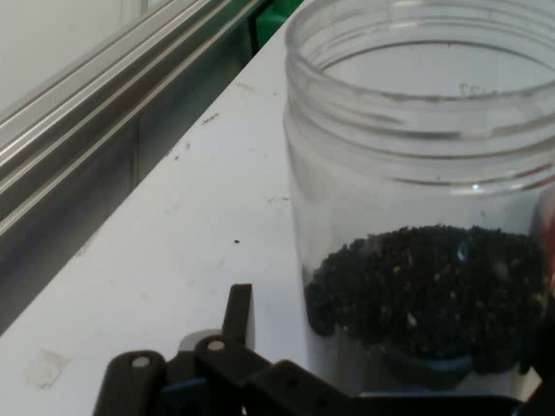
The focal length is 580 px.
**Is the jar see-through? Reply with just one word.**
Yes

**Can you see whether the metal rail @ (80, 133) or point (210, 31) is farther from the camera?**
Point (210, 31)

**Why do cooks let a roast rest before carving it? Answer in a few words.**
To keep it juicy.

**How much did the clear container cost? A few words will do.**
Can't tell from the photo.

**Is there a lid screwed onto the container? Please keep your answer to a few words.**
No, its top is open.

